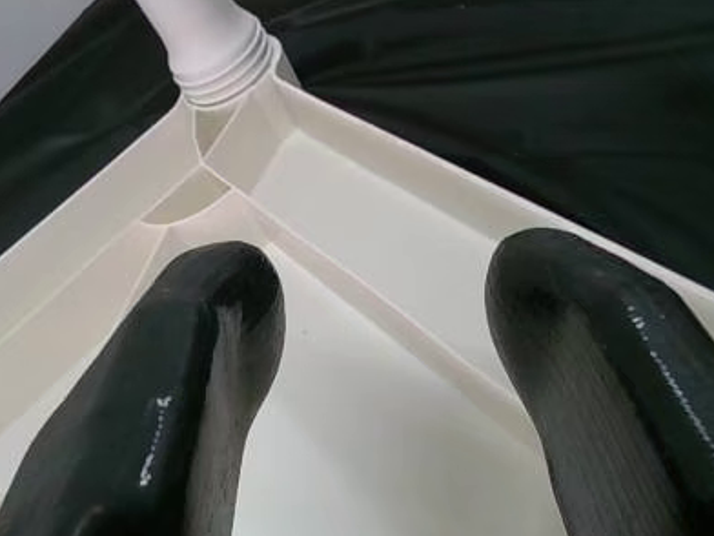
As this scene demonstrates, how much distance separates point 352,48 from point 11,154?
0.246m

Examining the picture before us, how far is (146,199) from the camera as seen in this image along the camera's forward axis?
0.292m

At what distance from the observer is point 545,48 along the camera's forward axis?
0.312 m

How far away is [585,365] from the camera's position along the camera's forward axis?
0.074 meters

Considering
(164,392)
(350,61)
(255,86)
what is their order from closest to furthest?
(164,392) → (255,86) → (350,61)

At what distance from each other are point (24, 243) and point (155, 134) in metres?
0.064

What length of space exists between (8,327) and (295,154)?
0.127 meters

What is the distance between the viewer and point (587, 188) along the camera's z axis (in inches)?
9.82

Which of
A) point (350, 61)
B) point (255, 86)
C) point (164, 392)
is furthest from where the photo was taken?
point (350, 61)

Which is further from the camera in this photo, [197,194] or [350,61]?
[350,61]

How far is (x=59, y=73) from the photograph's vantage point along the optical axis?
0.528 metres

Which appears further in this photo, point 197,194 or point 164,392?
point 197,194

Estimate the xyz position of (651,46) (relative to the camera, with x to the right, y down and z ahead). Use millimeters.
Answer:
(113, -86, 286)

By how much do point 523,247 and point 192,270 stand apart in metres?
0.041

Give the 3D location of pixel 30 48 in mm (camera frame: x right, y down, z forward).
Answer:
(-255, -171, 554)

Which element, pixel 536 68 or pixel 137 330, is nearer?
pixel 137 330

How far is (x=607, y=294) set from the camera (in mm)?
75

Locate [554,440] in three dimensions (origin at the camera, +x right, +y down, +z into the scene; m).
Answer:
(0.022, 0.019, 0.087)

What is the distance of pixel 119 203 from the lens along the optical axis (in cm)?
28.2

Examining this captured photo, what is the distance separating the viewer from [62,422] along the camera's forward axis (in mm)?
64

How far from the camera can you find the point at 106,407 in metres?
0.062

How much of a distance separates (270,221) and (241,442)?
200 mm

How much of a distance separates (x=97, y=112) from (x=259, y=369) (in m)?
0.406
